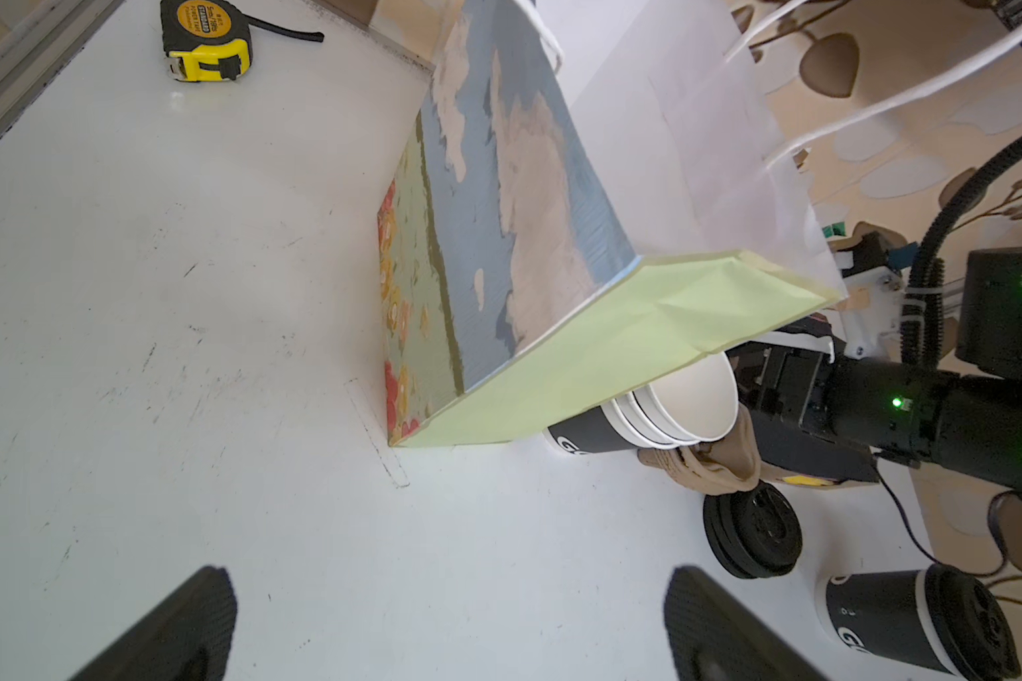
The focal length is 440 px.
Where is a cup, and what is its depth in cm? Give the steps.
Pixel: (925, 617)
Opposite edges: (910, 662), (938, 563)
Apparent span = √((938 - 910)² + (662 - 563)²) = 103 px
Actual span ≈ 8.8 cm
Depth = focal length · actual span / apparent span = 440 · 8.8 / 103 = 37.6 cm
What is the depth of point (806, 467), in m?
0.468
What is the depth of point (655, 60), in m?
0.265
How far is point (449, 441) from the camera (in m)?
0.345
